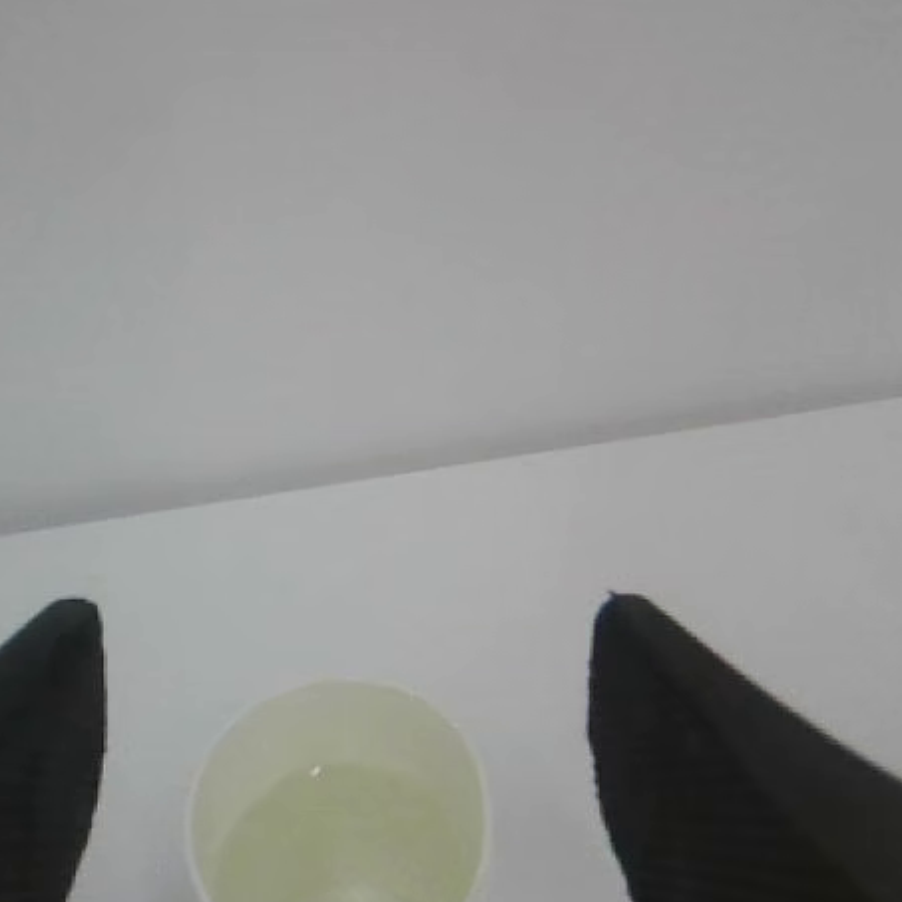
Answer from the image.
Q: how much further forward from the fingertips to the paper cup near (x=335, y=807)
a. 5 cm
b. 15 cm
c. 9 cm
A: b
Q: Along the gripper frame's vertical axis, how far is the paper cup near (x=335, y=807) from where the gripper points?
a. 16 cm up
b. 16 cm down
A: b
